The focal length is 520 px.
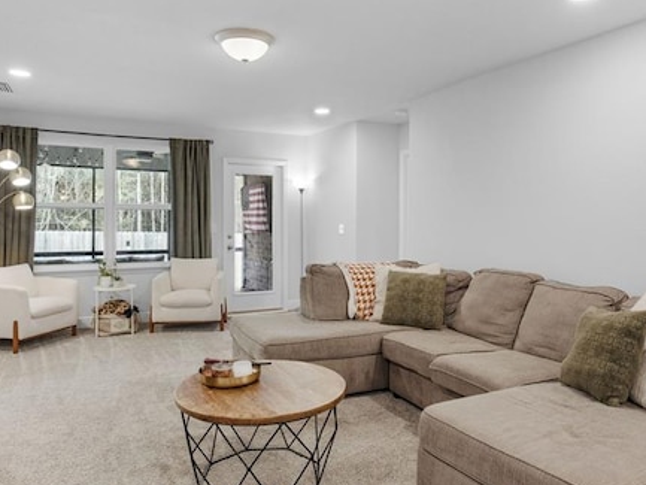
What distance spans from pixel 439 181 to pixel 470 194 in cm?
44

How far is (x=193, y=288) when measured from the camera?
6.26m

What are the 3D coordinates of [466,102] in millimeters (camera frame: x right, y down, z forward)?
(1216, -1193, 4394)

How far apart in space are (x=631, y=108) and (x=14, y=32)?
3.92 meters

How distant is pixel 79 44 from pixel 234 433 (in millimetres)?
2782

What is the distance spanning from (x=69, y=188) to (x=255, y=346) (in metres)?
3.88

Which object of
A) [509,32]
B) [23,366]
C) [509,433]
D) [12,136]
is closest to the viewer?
[509,433]

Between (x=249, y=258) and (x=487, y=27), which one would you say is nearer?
(x=487, y=27)

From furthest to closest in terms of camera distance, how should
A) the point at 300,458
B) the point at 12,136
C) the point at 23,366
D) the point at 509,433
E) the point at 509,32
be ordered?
1. the point at 12,136
2. the point at 23,366
3. the point at 509,32
4. the point at 300,458
5. the point at 509,433

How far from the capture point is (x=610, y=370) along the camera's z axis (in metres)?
2.29

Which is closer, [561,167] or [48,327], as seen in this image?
[561,167]

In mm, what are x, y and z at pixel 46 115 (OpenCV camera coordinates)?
(-3178, -1462, 5966)

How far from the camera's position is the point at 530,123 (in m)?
3.82

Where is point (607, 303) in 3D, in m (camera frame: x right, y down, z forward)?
(1.59, 0.34, 2.91)

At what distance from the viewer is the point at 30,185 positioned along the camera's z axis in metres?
5.87

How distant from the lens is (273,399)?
234 cm

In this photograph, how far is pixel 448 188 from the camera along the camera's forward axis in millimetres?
4615

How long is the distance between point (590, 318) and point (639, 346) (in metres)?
0.27

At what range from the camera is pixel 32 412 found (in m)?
3.45

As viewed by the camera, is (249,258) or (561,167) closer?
(561,167)

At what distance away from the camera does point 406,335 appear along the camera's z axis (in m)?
3.71

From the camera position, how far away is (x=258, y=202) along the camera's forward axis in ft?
23.9

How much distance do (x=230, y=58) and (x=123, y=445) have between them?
8.96 ft
